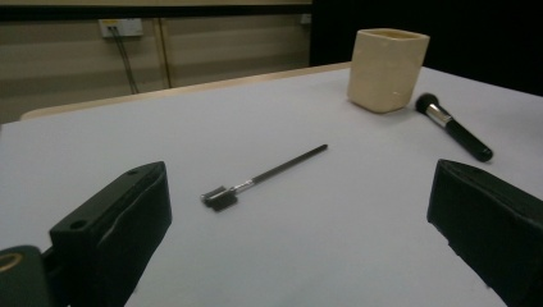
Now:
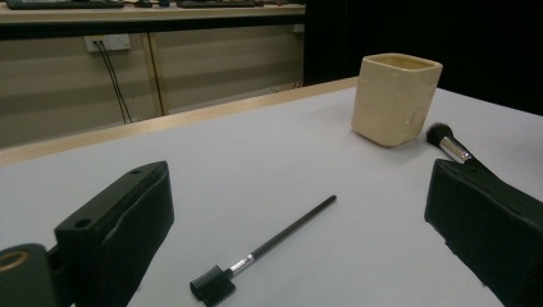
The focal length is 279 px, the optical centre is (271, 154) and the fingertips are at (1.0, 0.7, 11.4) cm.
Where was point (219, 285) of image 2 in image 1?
[225, 198]
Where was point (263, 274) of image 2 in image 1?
[261, 194]
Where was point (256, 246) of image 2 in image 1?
[256, 174]
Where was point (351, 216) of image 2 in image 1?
[340, 160]
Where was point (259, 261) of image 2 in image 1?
[258, 185]
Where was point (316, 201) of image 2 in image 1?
[310, 147]
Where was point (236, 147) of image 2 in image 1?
[240, 109]
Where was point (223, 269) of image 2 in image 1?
[228, 188]
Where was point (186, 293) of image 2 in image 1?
[197, 202]
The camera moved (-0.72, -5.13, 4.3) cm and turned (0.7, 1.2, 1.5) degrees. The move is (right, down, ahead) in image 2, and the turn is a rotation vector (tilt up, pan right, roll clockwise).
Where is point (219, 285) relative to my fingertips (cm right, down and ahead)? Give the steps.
Same point in image 1: (225, 198)
Lens distortion: small
Corrected for the turn = (225, 198) rotated by (-0.7, -1.2, -1.5) degrees = (220, 203)
Disparity in y = 203 - 285 = -82 px
Pixels from centre = 203 - 154 = 49 px
Depth = (focal length * move down - pixels from centre * move ahead) / disparity = (279 * (-5.13) - 49 * 4.3) / (-82) = (-1431.27 - 210.7) / (-82) = -1641.97 / (-82) = 20.0 cm
Right of the camera = (x - centre x) * depth / focal length = (219 - 271) * 20.0 / 279 = -3.7 cm
Down from the camera = (y - centre y) * depth / focal length = (285 - 154) * 20.0 / 279 = 9.4 cm
Offset = (right, down, depth) - fingertips = (-3.7, 9.4, 20.0) - (1.0, 0.7, 11.4) = (-4.7, 8.7, 8.6) cm
Between the fingers? no
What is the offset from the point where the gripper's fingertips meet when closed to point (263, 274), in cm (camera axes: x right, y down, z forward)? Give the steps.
Same point in image 1: (261, 194)
Lens distortion: small
Corrected for the turn = (261, 194) rotated by (-0.7, -1.2, -1.5) degrees = (256, 198)
Disparity in y = 198 - 274 = -76 px
Pixels from centre = 198 - 154 = 44 px
Depth = (focal length * move down - pixels from centre * move ahead) / disparity = (279 * (-5.13) - 44 * 4.3) / (-76) = (-1431.27 - 189.2) / (-76) = -1620.47 / (-76) = 21.3 cm
Right of the camera ≈ -0.7 cm
Down from the camera ≈ 9.3 cm
Offset = (right, down, depth) - fingertips = (-0.7, 9.3, 21.3) - (1.0, 0.7, 11.4) = (-1.7, 8.6, 9.9) cm
Between the fingers? no
